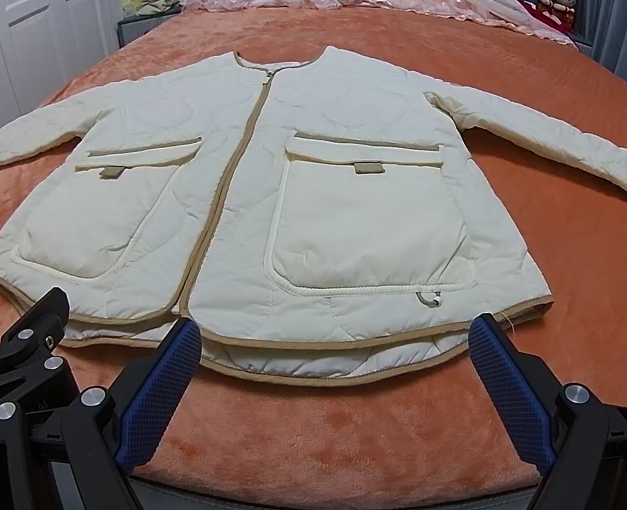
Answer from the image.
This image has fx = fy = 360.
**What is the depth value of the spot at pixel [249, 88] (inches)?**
The spot at pixel [249, 88] sits about 19.8 in away.

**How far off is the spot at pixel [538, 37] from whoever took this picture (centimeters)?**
The camera is 105.7 cm from the spot at pixel [538, 37].

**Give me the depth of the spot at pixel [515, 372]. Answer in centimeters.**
Roughly 8.1 cm.

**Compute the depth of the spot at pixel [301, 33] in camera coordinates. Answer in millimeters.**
825 mm, roughly.

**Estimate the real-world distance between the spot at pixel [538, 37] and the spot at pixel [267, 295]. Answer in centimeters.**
roughly 155.6 cm

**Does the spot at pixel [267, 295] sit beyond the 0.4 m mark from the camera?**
no

